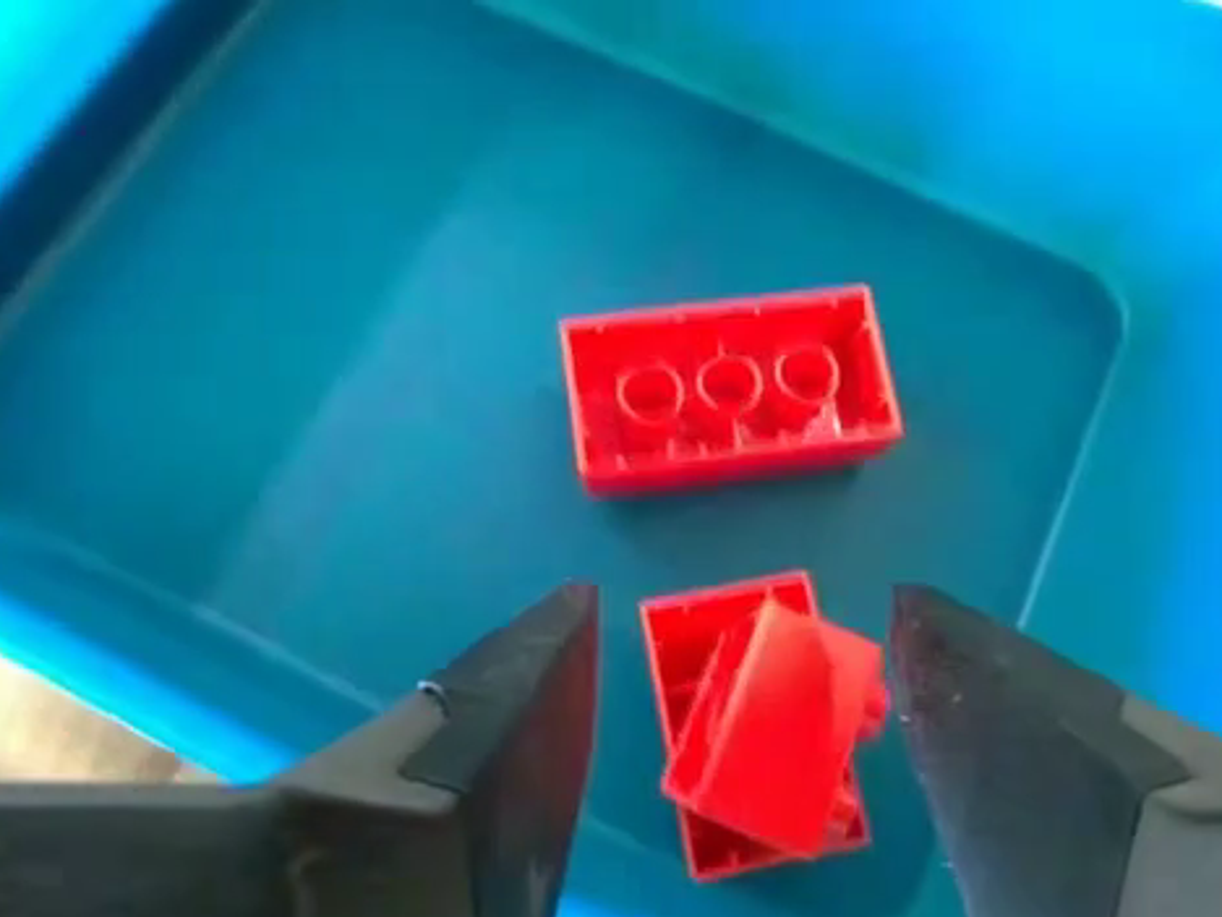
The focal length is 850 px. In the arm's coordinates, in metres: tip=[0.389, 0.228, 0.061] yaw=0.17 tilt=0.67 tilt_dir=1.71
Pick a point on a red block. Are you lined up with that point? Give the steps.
Red block: pixel (771, 711)
Spot straight below the gripper: (746, 647)
Error right in the picture ≈ 0.004 m
Error up in the picture ≈ -0.009 m
Picture right, in the arm's axes = (cos(yaw), sin(yaw)) = (cos(0.17), sin(0.17)) = (0.986, 0.169)
Picture up, in the arm's axes = (-sin(yaw), cos(yaw)) = (-0.169, 0.986)
Move = error right × picture right + error up × picture up = 0.004 × (0.986, 0.169) + (-0.009) × (-0.169, 0.986) = (0.005, -0.008) m
Target = tip + move = (0.389, 0.228) + (0.005, -0.008) = (0.394, 0.220) m
Length of the move = √(0.005² + (-0.008)²) = 0.009 m
Lined up (within 0.02 m)? 0.009 < 0.02, so yes
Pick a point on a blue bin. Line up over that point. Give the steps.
Blue bin: pixel (181, 416)
Spot straight below the gripper: (746, 647)
Error right in the picture ≈ -0.121 m
Error up in the picture ≈ 0.057 m
Picture right, in the arm's axes = (cos(yaw), sin(yaw)) = (cos(0.17), sin(0.17)) = (0.986, 0.169)
Picture up, in the arm's axes = (-sin(yaw), cos(yaw)) = (-0.169, 0.986)
Move = error right × picture right + error up × picture up = -0.121 × (0.986, 0.169) + 0.057 × (-0.169, 0.986) = (-0.129, 0.036) m
Target = tip + move = (0.389, 0.228) + (-0.129, 0.036) = (0.260, 0.264) m
Length of the move = √((-0.129)² + 0.036²) = 0.134 m
Lined up already (within 0.02 m)? 0.134 ≥ 0.02, so no
